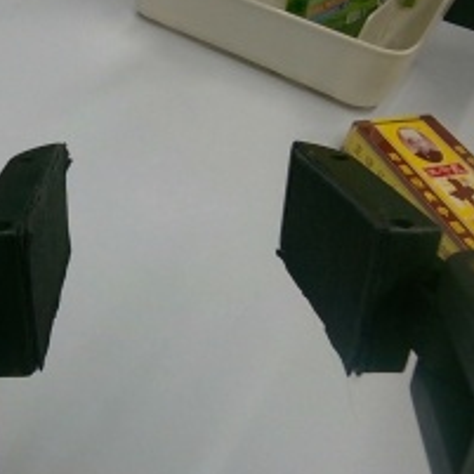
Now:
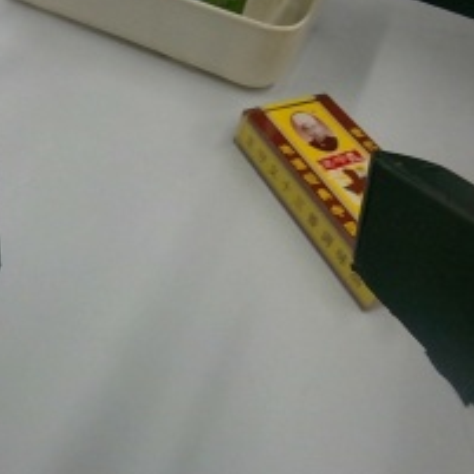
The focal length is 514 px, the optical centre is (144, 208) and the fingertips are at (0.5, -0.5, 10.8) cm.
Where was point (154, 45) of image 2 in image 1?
[270, 64]
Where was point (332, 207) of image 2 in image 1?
[438, 208]
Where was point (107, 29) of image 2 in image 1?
[224, 47]
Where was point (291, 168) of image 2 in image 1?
[398, 172]
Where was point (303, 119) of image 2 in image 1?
[409, 133]
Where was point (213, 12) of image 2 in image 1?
[329, 35]
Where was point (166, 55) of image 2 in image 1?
[280, 74]
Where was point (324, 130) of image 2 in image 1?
[429, 145]
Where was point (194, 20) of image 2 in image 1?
[310, 41]
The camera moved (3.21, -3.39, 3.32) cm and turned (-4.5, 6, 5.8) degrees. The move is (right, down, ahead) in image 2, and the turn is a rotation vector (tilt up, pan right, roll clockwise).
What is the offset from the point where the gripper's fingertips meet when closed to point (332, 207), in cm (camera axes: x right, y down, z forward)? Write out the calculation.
Same point in image 1: (438, 208)
Lens distortion: small
Corrected for the turn = (438, 208) rotated by (4.5, -6, -5.8) degrees = (368, 143)
Disparity in y = 143 - 207 = -64 px
Pixels from centre = 143 - 208 = -65 px
Depth = (focal length × move down - pixels from centre × move ahead) / disparity = (514 × (-3.39) - (-65) × 3.32) / (-64) = (-1742.46 - (-215.8)) / (-64) = -1526.66 / (-64) = 23.9 cm
Right of the camera = (x - centre x) × depth / focal length = (332 - 144) × 23.9 / 514 = 8.7 cm
Down from the camera = (y - centre y) × depth / focal length = (207 - 208) × 23.9 / 514 = 0.0 cm
From the fingertips = (right, down, depth) - fingertips = (8.7, 0.0, 23.9) - (0.5, -0.5, 10.8) = (8.2, 0.5, 13.1) cm
Between the fingers? no
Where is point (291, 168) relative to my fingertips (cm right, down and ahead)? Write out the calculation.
Same point in image 1: (398, 172)
Lens distortion: small
Corrected for the turn = (398, 172) rotated by (4.5, -6, -5.8) degrees = (330, 112)
Disparity in y = 112 - 168 = -56 px
Pixels from centre = 112 - 208 = -96 px
Depth = (focal length × move down - pixels from centre × move ahead) / disparity = (514 × (-3.39) - (-96) × 3.32) / (-56) = (-1742.46 - (-318.72)) / (-56) = -1423.74 / (-56) = 25.4 cm
Right of the camera = (x - centre x) × depth / focal length = (291 - 144) × 25.4 / 514 = 7.3 cm
Down from the camera = (y - centre y) × depth / focal length = (168 - 208) × 25.4 / 514 = -2.0 cm
From the fingertips = (right, down, depth) - fingertips = (7.3, -2.0, 25.4) - (0.5, -0.5, 10.8) = (6.8, -1.5, 14.6) cm
Between the fingers? no
